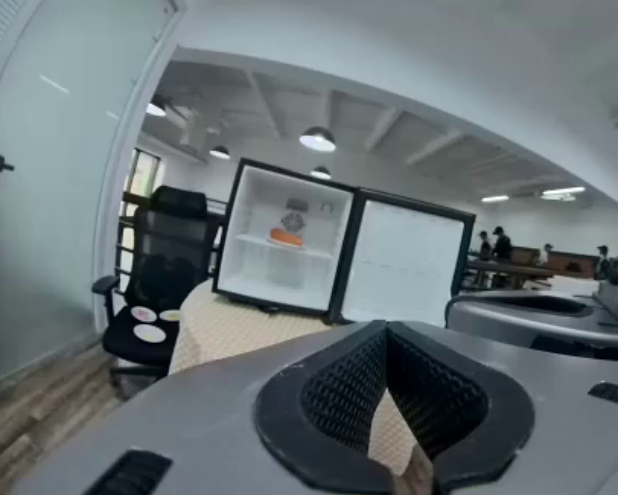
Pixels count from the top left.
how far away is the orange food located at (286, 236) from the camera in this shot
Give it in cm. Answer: Estimated at 84.6 centimetres.
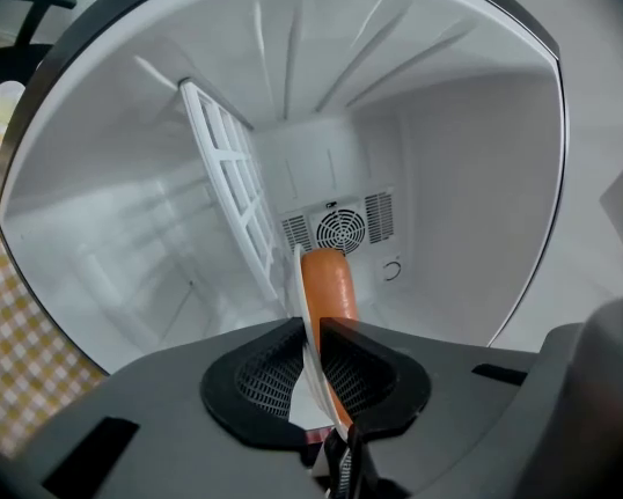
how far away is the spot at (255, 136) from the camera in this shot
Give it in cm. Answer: Estimated at 18.5 centimetres.
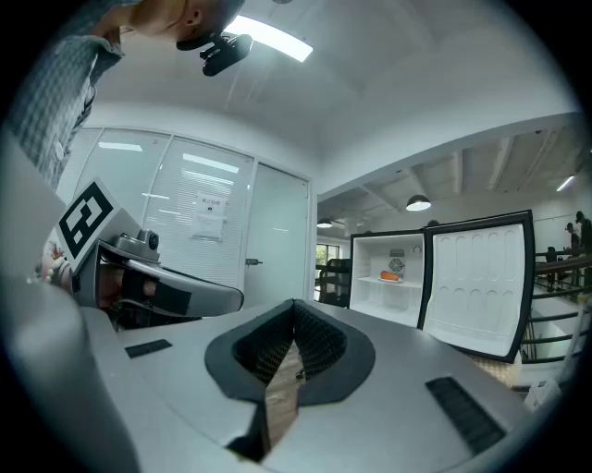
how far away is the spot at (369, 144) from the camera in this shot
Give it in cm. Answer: Estimated at 155.0 centimetres.
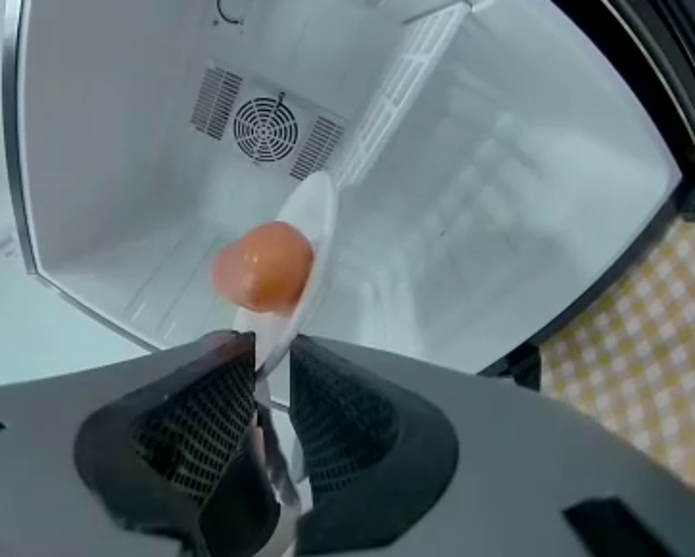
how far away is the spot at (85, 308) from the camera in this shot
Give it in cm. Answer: Estimated at 23.4 centimetres.
